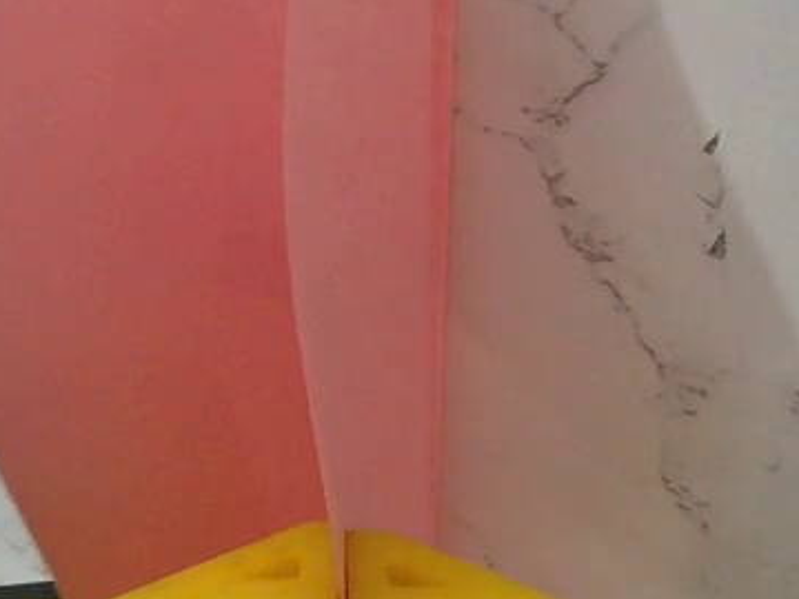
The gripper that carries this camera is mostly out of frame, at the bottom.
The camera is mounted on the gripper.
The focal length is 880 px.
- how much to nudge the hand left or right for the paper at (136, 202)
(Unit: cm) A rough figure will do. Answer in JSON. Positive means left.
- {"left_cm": 3}
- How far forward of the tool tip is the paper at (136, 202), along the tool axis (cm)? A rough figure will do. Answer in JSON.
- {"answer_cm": 3}
